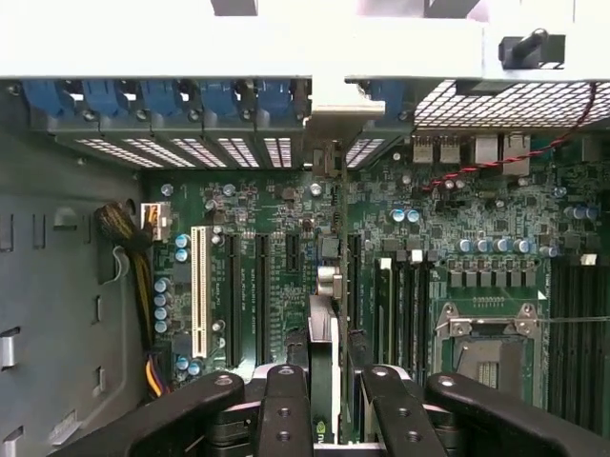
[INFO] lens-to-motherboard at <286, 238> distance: 25 centimeters
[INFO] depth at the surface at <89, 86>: 13 centimeters
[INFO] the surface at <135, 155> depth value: 20 centimeters
